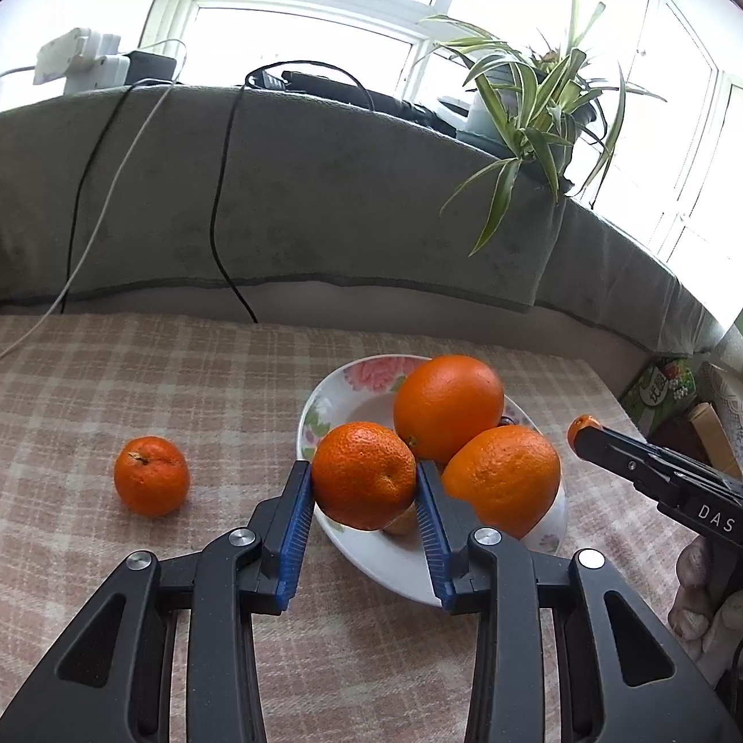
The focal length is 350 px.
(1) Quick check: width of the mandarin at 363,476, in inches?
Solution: 1.3 in
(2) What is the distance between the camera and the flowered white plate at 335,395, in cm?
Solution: 21.6 cm
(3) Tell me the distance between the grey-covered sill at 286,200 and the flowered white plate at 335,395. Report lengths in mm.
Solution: 172 mm
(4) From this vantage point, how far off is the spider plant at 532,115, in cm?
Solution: 14.5 cm
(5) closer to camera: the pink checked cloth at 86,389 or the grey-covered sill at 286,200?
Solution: the pink checked cloth
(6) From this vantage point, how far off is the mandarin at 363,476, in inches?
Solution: 4.0 in
